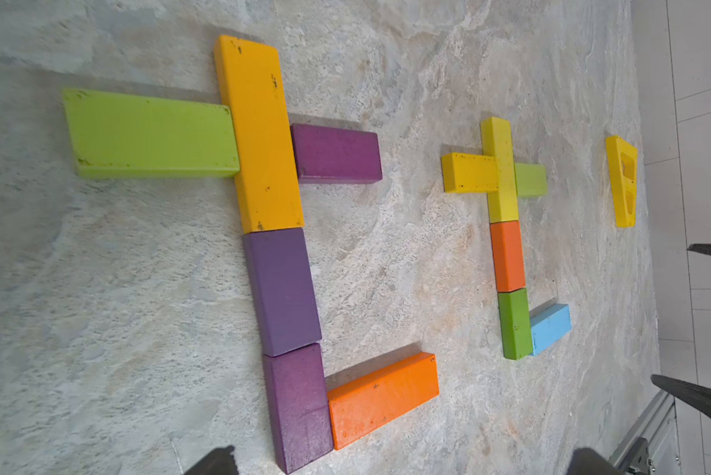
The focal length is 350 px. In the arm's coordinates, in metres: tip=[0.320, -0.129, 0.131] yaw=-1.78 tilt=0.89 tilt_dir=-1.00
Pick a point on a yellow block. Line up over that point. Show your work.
Yellow block: pixel (247, 62)
Spot straight below the gripper: (258, 385)
Gap right in the image: about -0.018 m
Gap up in the image: about 0.152 m
Image right, in the arm's axes = (cos(yaw), sin(yaw)) = (cos(-1.78), sin(-1.78)) = (-0.208, -0.978)
Image up, in the arm's axes = (-sin(yaw), cos(yaw)) = (0.978, -0.208)
Move = gap right * image right + gap up * image up = -0.018 * (-0.208, -0.978) + 0.152 * (0.978, -0.208) = (0.152, -0.014) m
Target = tip + move = (0.320, -0.129) + (0.152, -0.014) = (0.472, -0.143) m
Length of the move = sqrt(0.152^2 + (-0.014)^2) = 0.153 m
Lined up already (within 0.02 m)? 0.153 >= 0.02, so no
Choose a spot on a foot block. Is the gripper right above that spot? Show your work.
Foot block: pixel (392, 390)
Spot straight below the gripper: (258, 385)
Gap right in the image: about 0.080 m
Gap up in the image: about -0.013 m
Image right, in the arm's axes = (cos(yaw), sin(yaw)) = (cos(-1.78), sin(-1.78)) = (-0.208, -0.978)
Image up, in the arm's axes = (-sin(yaw), cos(yaw)) = (0.978, -0.208)
Move = gap right * image right + gap up * image up = 0.080 * (-0.208, -0.978) + (-0.013) * (0.978, -0.208) = (-0.029, -0.076) m
Target = tip + move = (0.320, -0.129) + (-0.029, -0.076) = (0.291, -0.205) m
Length of the move = sqrt((-0.029)^2 + (-0.076)^2) = 0.081 m
Lined up (within 0.02 m)? 0.081 >= 0.02, so no
